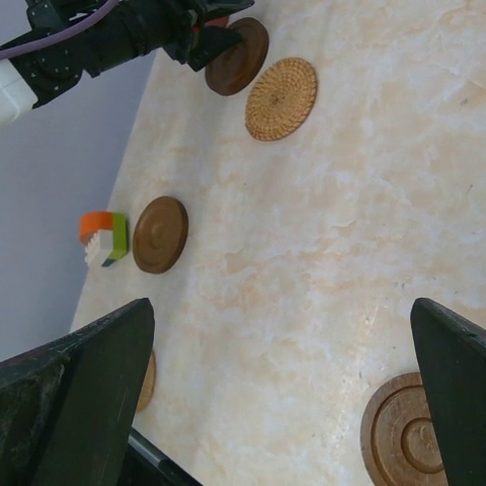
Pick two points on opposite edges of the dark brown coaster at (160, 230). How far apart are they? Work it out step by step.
True size ≈ 10.7 cm
Opposite edges: (142, 270), (177, 201)
Size in the image = √((177 − 142)² + (270 − 201)²) = 77 px
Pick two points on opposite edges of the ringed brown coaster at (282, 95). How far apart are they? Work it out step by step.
True size ≈ 10.6 cm
Opposite edges: (261, 139), (301, 59)
Size in the image = √((301 − 261)² + (139 − 59)²) = 89 px
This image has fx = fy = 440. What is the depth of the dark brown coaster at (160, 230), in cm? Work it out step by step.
Distance = focal length × true size / size in the image = 440 × 10.7 / 77 = 61.1 cm
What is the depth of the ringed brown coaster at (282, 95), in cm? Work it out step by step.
Distance = focal length × true size / size in the image = 440 × 10.6 / 89 = 52.4 cm
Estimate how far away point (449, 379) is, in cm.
11.4
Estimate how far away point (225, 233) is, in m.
0.539
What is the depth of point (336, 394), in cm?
40.2
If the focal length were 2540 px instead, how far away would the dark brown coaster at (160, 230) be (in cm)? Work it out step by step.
Distance = focal length × true size / size in the image = 2540 × 10.7 / 77 = 353.0 cm
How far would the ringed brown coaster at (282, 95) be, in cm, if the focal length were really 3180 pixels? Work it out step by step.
Distance = focal length × true size / size in the image = 3180 × 10.6 / 89 = 378.7 cm
